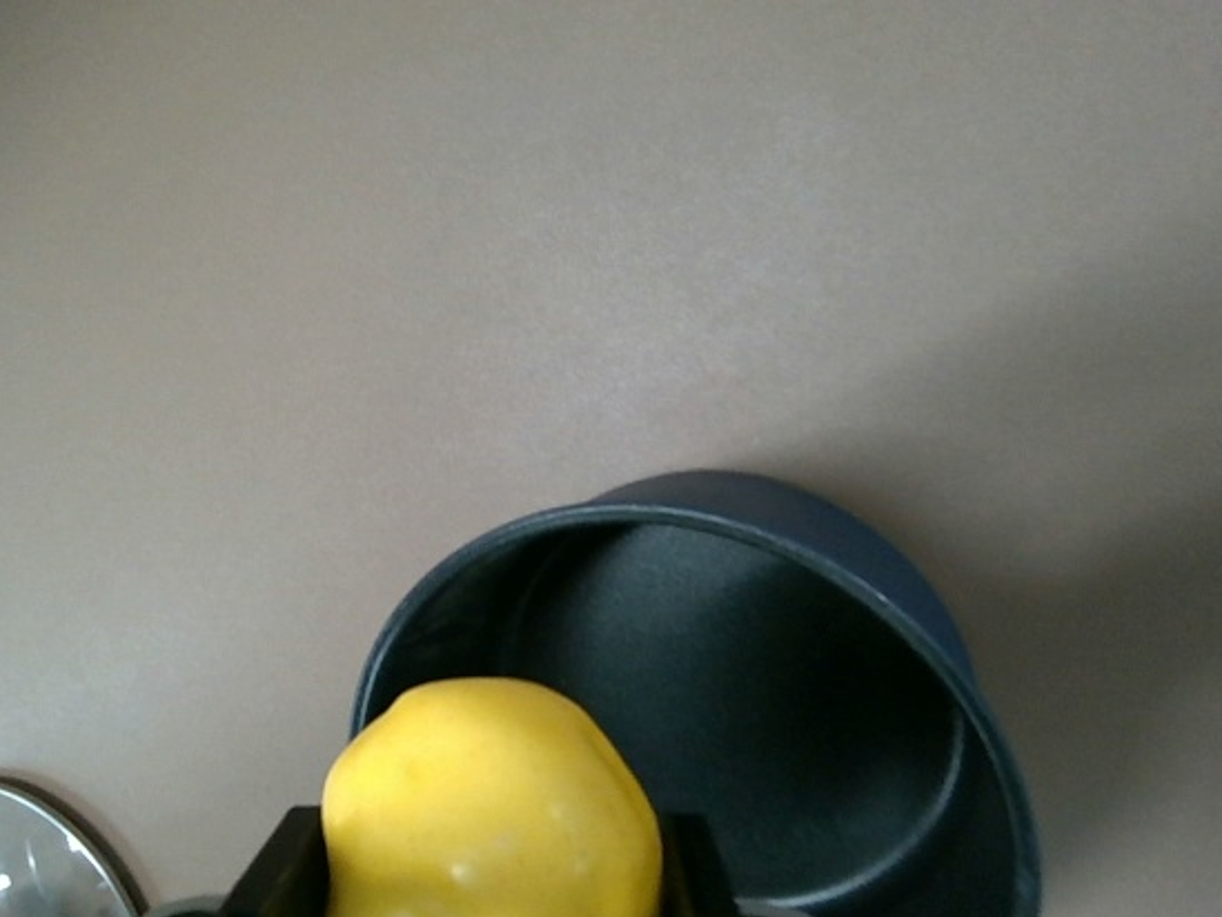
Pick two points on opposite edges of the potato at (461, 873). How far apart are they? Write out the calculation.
Real size: about 5.4 cm
Endpoints: (330, 873), (664, 873)
Size in pixels = 664 - 330 = 334 px
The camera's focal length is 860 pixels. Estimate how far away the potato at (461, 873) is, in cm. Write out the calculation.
Distance = focal length * real size / size in pixels = 860 * 5.4 / 334 = 13.9 cm
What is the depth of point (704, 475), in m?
0.265
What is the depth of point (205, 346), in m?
0.340
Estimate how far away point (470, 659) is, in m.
0.264
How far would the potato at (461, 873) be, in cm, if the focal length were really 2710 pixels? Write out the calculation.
Distance = focal length * real size / size in pixels = 2710 * 5.4 / 334 = 43.8 cm
